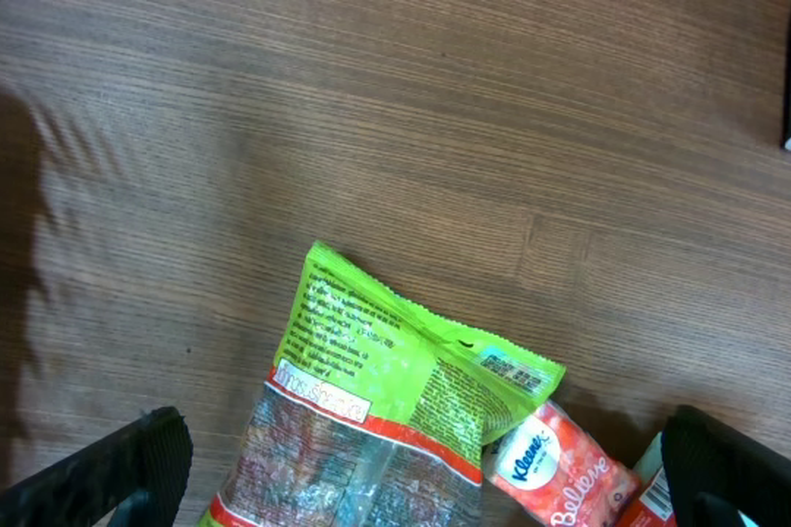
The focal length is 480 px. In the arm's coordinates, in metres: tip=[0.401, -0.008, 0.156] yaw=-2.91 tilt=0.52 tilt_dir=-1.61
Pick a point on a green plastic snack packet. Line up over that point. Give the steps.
Green plastic snack packet: at (400, 387)
Spot straight below the gripper: (385, 347)
Gap right in the picture: about 0.007 m
Gap up in the picture: about -0.018 m
Picture right, in the arm's axes = (cos(yaw), sin(yaw)) = (cos(-2.91), sin(-2.91)) = (-0.973, -0.230)
Picture up, in the arm's axes = (-sin(yaw), cos(yaw)) = (0.230, -0.973)
Move = gap right * picture right + gap up * picture up = 0.007 * (-0.973, -0.230) + (-0.018) * (0.230, -0.973) = (-0.011, 0.016) m
Goal = tip + move = (0.401, -0.008) + (-0.011, 0.016) = (0.390, 0.008) m
Length of the move = sqrt((-0.011)^2 + 0.016^2) = 0.019 m
Already lined up (within 0.02 m)? 0.019 < 0.02, so yes
